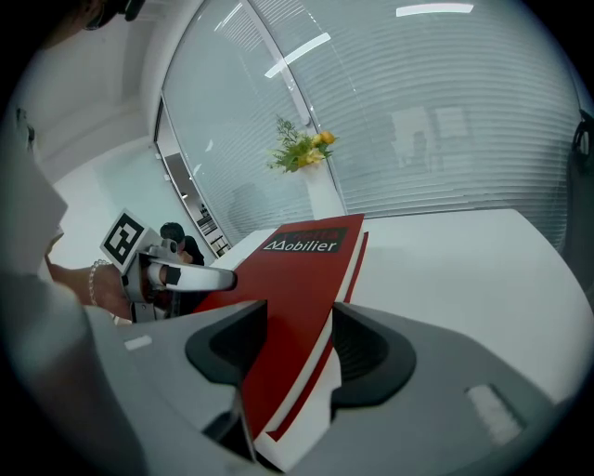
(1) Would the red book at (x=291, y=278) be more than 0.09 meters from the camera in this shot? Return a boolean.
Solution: True
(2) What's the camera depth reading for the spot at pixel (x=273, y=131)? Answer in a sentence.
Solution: That's 0.480 meters.
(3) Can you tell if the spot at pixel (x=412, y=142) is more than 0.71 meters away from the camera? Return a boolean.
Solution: False
